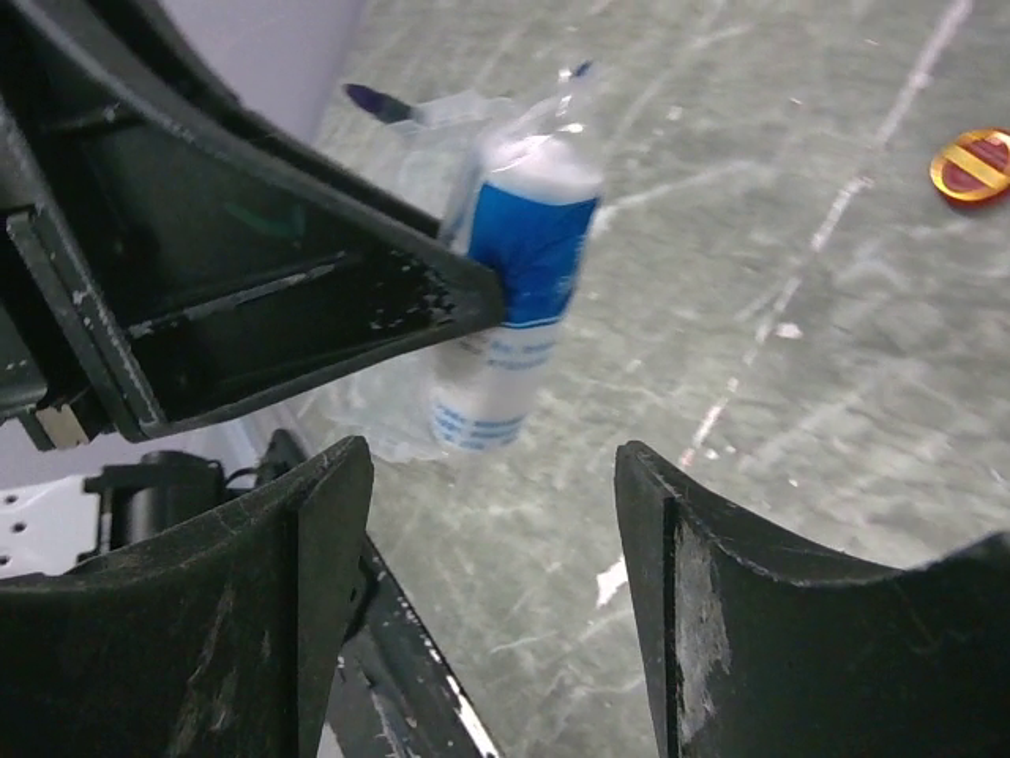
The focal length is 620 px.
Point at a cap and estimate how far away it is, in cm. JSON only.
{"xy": [969, 172], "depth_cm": 20.8}
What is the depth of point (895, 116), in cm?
23.3
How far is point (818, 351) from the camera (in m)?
0.240
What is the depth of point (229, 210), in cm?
12.2
